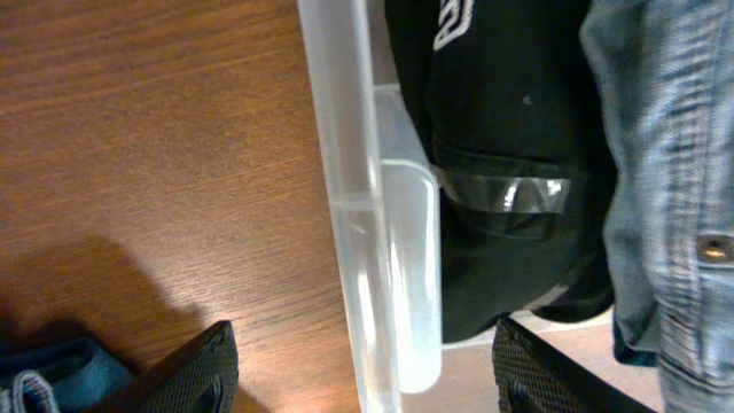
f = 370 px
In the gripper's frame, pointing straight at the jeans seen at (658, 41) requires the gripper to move up.
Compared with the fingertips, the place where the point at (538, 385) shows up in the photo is lower.
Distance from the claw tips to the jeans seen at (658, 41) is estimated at 114 millimetres.
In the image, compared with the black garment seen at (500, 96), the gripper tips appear lower.
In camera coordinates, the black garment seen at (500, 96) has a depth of 126 millimetres.
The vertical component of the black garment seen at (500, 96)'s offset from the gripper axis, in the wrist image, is 50 millimetres up.
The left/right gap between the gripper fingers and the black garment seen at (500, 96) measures 46 millimetres right.
